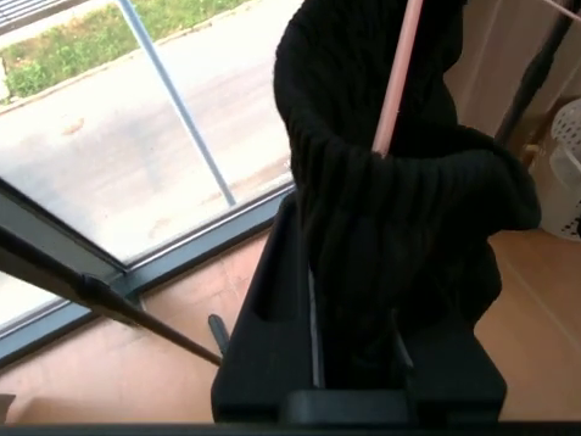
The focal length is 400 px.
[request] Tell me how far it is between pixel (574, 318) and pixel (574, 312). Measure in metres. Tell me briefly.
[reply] 0.02 meters
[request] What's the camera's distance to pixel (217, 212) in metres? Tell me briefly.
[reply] Maybe 1.38 meters.
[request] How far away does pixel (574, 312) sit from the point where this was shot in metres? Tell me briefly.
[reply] It's about 1.18 meters away.
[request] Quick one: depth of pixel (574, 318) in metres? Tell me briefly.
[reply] 1.17 meters, roughly.
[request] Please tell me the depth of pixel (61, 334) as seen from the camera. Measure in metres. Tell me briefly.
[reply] Pixel (61, 334) sits about 1.31 meters away.
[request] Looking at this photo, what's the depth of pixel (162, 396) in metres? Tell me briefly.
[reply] Roughly 1.21 meters from the viewpoint.
